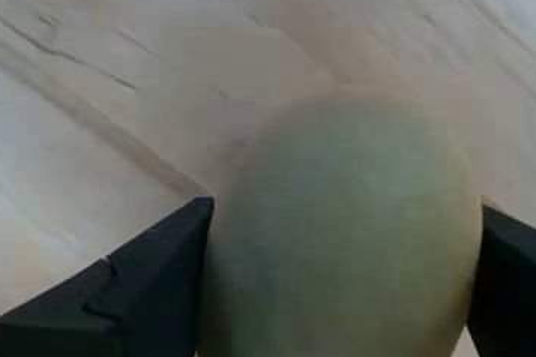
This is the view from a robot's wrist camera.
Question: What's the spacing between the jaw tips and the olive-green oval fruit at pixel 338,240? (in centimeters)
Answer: 3.4 centimeters

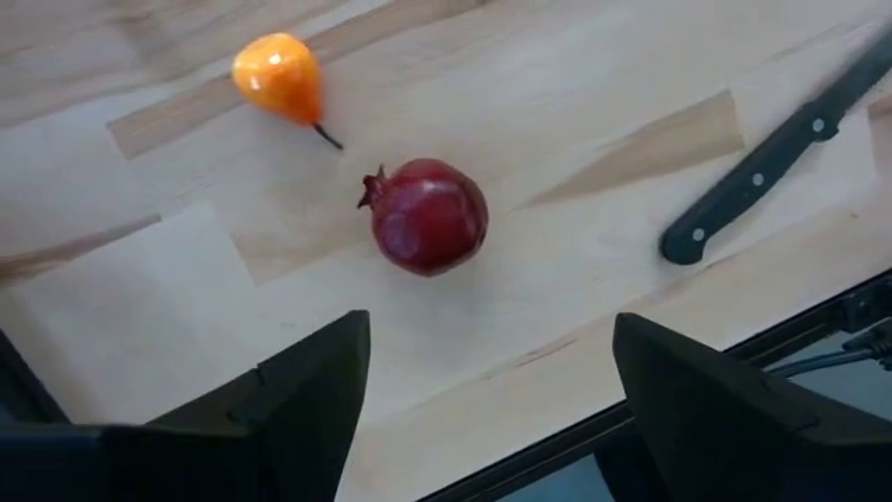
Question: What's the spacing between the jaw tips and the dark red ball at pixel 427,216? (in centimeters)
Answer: 7.1 centimeters

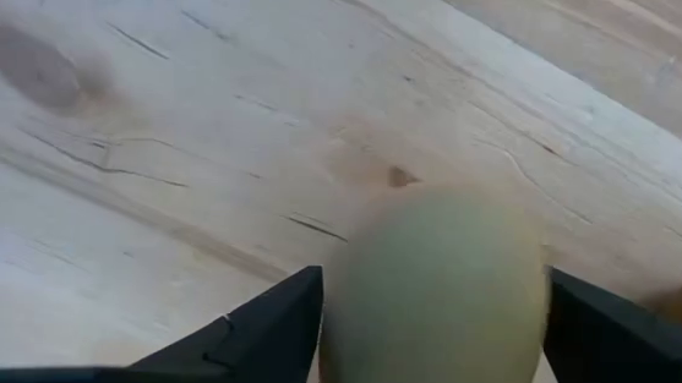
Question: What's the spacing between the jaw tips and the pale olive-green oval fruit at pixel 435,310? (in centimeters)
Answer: 2.7 centimeters

